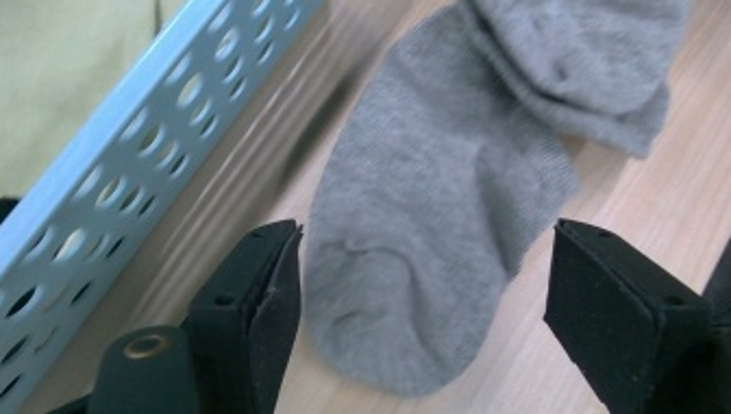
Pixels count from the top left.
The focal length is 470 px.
From the viewpoint of this photo, pixel 627,341 is 7.3 cm away.
The estimated depth of pixel 529,380 from the camera is 17.5 cm.
Depth-wise, of pixel 444,1 and pixel 186,168, the nearer is pixel 186,168.
Pixel 547,160 lies at roughly 16.2 cm from the camera.
From the lens, pixel 46,55 is about 15.2 cm away.
The photo places pixel 523,144 at a depth of 16.5 cm.
